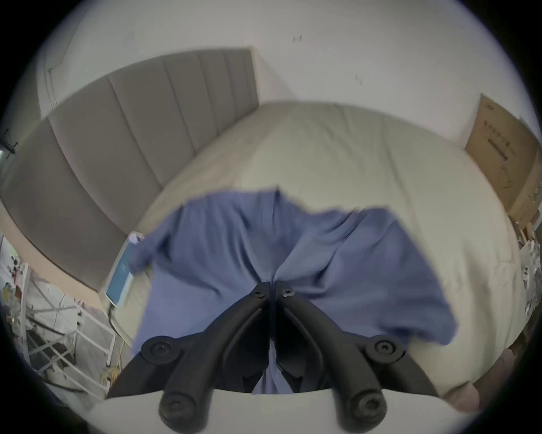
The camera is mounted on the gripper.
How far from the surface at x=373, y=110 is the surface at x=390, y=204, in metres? 0.794
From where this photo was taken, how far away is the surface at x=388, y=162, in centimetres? 35.7
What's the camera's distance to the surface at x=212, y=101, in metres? 0.428
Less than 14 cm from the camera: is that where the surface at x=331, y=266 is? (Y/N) N
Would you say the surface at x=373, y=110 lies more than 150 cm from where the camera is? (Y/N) N
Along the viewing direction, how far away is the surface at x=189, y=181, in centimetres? 38.1
